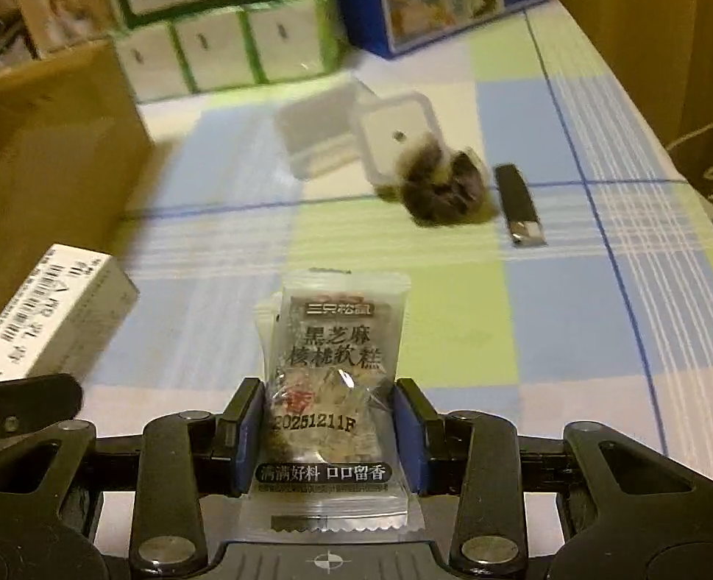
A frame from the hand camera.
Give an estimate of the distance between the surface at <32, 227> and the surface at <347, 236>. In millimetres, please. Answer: Approximately 225 mm.
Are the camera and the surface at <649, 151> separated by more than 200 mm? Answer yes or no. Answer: Yes.
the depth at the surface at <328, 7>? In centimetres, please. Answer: Approximately 53.5 cm.
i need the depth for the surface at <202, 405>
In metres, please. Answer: Approximately 0.312 m.
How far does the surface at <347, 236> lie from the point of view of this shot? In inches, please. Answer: Approximately 15.6 in.
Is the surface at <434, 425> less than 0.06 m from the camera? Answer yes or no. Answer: No.
